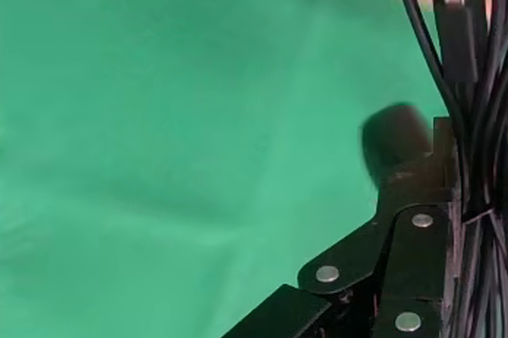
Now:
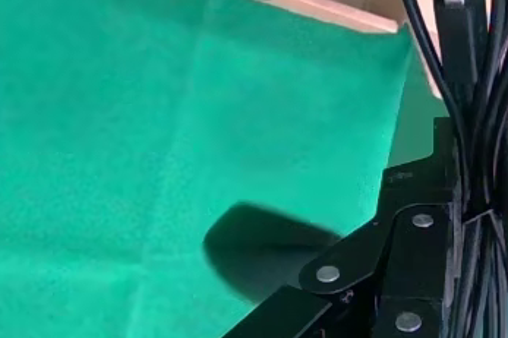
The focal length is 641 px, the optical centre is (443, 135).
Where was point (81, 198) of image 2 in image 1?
[192, 162]
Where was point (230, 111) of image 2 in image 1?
[336, 91]
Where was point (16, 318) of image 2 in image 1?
[123, 272]
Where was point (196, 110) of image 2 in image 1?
[305, 86]
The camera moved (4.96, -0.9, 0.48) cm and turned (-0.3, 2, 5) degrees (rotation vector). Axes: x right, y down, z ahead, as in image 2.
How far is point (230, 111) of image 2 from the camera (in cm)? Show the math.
Match in image 1: (336, 91)
Lens distortion: small
With the camera's turn undone = (336, 91) rotated by (0.3, -2, -5) degrees = (309, 98)
Disparity in x = 309 - 230 = 79 px
Pixels from centre = 309 - 443 = -134 px
Depth = (focal length * move right - pixels from centre * move ahead) / disparity = (641 * 4.96 - (-134) * 0.48) / 79 = (3179.36 - (-64.32)) / 79 = 3243.68 / 79 = 41.1 cm
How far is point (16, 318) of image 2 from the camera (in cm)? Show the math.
Match in image 1: (123, 272)
Lens distortion: too large to triangulate
Estimated depth: about 34.9 cm
